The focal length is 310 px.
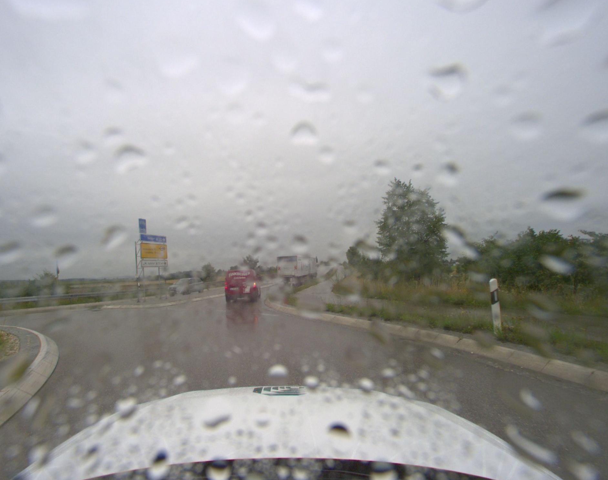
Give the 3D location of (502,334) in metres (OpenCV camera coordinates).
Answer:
(3.64, 1.74, 6.08)

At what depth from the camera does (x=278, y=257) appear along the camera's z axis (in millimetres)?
37935

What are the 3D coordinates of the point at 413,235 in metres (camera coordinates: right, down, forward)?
(5.72, -0.17, 17.39)

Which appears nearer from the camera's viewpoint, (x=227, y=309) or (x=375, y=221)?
(x=227, y=309)

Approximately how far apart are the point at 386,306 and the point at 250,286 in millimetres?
9553

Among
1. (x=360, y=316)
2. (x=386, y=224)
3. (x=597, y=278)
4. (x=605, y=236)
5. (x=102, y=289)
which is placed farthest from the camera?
(x=102, y=289)

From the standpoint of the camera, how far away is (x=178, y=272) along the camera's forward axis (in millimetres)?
20600

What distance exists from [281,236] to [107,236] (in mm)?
21688

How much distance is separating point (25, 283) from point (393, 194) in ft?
93.0

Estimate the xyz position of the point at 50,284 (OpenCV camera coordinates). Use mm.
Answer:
(-21679, 3672, 24569)

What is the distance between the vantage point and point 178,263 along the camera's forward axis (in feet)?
68.0

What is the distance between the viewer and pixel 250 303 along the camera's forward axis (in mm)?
17071

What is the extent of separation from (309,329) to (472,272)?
1517 cm

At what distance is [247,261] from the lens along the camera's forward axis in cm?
6182

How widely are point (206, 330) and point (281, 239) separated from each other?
97.4ft

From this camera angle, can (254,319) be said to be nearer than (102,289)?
Yes

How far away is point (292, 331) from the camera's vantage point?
7.69 m

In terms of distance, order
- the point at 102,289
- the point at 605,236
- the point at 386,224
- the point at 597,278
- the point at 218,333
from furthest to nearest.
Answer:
the point at 102,289
the point at 386,224
the point at 605,236
the point at 597,278
the point at 218,333

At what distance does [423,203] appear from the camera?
676 inches

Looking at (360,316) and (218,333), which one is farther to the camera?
(360,316)

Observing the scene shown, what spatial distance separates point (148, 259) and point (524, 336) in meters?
19.4

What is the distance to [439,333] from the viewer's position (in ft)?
21.4

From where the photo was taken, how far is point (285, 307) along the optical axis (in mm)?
12663
